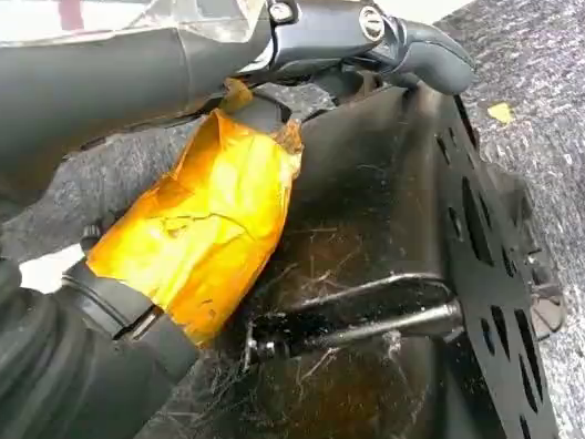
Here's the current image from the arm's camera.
Query: Could you figure out which of point (541,100) and point (389,385) is farther away? Return JSON.
Result: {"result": "point (541,100)"}
Query: Tell me how far it is between point (144,167) and point (389,385). Measure in centimeters. Return JSON.
Result: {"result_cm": 62.9}
Query: What is the depth value of point (139,245), in centimeters? Return JSON.
Result: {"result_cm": 8.4}
Query: How much distance separates the camera from point (352,379), in centimeters? Return JSON.
Result: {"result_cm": 7.3}
Query: Please determine whether point (561,258) is closer to the camera than point (144,167). Return JSON.
Result: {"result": true}
Query: How far does the camera sit from point (204,207), in centimeters? Return JSON.
Result: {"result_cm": 8.7}
